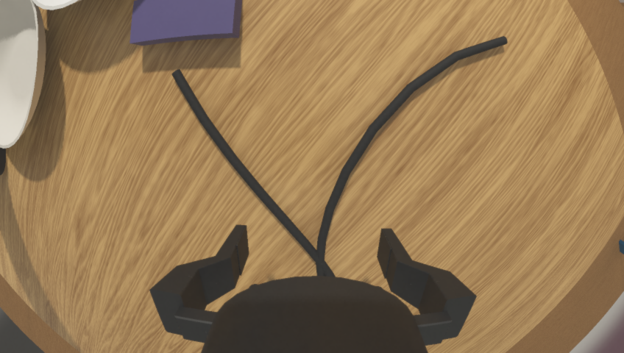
Need the camera-distance difference: pixel [548, 254] minus the block at pixel [184, 20]. Use centimetres. Return JSON.
Answer: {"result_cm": 8.4}
Please verify whether the lens is less than 11 cm from the bowl at pixel [25, 69]. Return JSON.
Answer: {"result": false}
Depth estimate for pixel [132, 259], please. Use centimetres. Return JSON.
Answer: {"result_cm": 21.7}
Could you tell me how far apart the block at pixel [184, 20] and the bowl at pixel [25, 69] really are in centimetres? Return JSON.
Answer: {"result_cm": 20.6}
What distance separates pixel [515, 12] from the camera in centimetres? Return JSON.
Answer: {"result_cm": 15.0}
